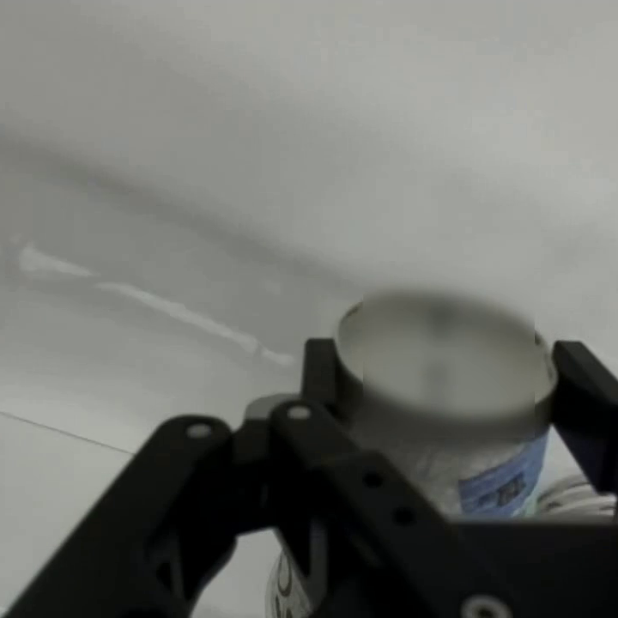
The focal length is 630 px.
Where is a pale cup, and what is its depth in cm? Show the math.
Position in the image: (424, 463)
Endpoints: (353, 389), (549, 420)
Apparent span = √((549 - 353)² + (420 - 389)²) = 198 px
Physical span ≈ 4.9 cm
Distance = focal length · physical span / apparent span = 630 · 4.9 / 198 = 15.6 cm
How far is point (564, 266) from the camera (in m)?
0.283
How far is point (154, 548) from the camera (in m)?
0.087
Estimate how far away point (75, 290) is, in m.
0.300
